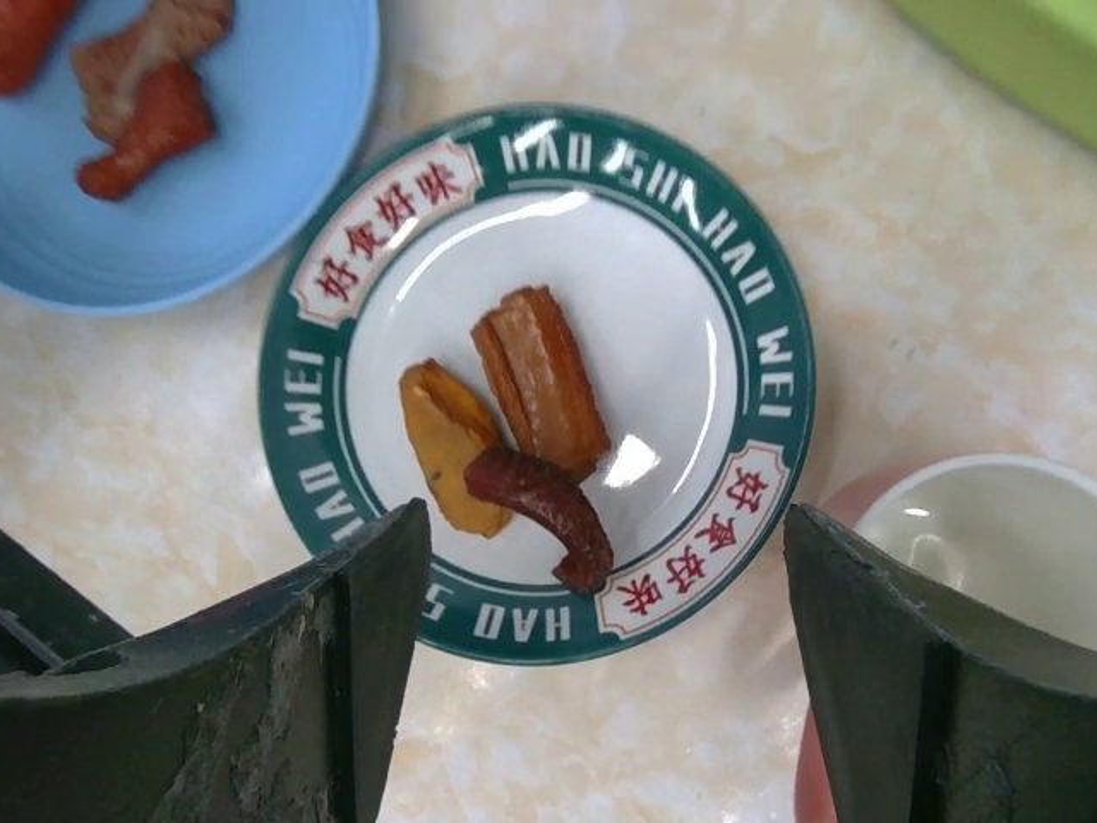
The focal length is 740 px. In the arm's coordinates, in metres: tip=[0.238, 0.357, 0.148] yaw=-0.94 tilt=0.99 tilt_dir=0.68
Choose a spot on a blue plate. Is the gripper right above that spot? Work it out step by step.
Blue plate: pixel (77, 252)
Spot straight below the gripper: (637, 514)
Error right in the picture ~ -0.223 m
Error up in the picture ~ 0.103 m
Picture right, in the arm's axes = (cos(yaw), sin(yaw)) = (cos(-0.94), sin(-0.94)) = (0.590, -0.808)
Picture up, in the arm's axes = (-sin(yaw), cos(yaw)) = (0.808, 0.590)
Move = error right * picture right + error up * picture up = -0.223 * (0.590, -0.808) + 0.103 * (0.808, 0.590) = (-0.048, 0.241) m
Goal = tip + move = (0.238, 0.357) + (-0.048, 0.241) = (0.190, 0.598) m
Distance to move = sqrt((-0.048)**2 + 0.241**2) = 0.246 m
Lined up (within 0.02 m)? 0.246 >= 0.02, so no
